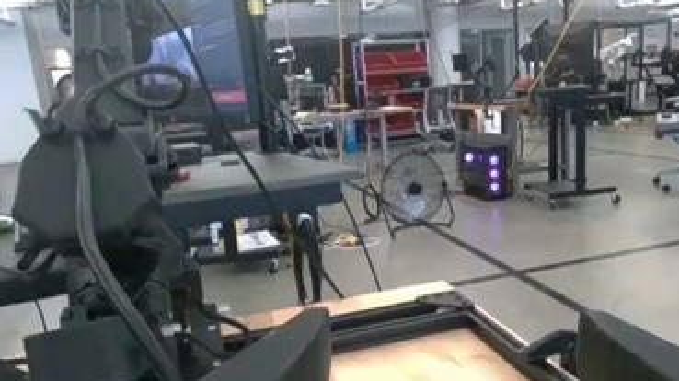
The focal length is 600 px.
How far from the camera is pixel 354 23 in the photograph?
5.93 m

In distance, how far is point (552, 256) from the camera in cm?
354.8

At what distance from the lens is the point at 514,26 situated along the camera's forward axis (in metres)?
5.94

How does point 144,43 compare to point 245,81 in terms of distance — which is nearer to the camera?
point 144,43

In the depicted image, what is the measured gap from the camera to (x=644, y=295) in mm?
2839

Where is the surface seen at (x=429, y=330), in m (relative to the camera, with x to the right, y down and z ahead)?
(0.119, 0.182, 0.762)

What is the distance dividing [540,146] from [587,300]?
3.04 meters

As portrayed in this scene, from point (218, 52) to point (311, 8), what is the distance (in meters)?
5.07

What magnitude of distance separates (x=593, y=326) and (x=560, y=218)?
4.60 metres

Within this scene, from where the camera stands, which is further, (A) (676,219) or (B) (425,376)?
(A) (676,219)

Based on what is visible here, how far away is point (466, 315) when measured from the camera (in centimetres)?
76.7

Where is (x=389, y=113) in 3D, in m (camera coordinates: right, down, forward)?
(0.471, -0.699, 5.507)

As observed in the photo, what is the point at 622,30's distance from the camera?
580.5 centimetres

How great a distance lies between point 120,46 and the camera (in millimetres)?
505

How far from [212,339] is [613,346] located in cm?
68.8

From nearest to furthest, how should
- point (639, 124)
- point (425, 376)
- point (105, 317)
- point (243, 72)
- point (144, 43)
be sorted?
point (105, 317)
point (144, 43)
point (425, 376)
point (243, 72)
point (639, 124)

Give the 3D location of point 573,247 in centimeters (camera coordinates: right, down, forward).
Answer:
(150.8, 36.5, 370.2)

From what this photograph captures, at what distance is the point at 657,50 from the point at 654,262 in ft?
11.01

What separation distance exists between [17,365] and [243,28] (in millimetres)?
584

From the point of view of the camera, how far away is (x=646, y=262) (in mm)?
3306

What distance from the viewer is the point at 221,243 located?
156.62 inches

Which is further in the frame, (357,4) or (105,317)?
(357,4)

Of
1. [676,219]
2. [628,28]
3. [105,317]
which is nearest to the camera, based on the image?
[105,317]
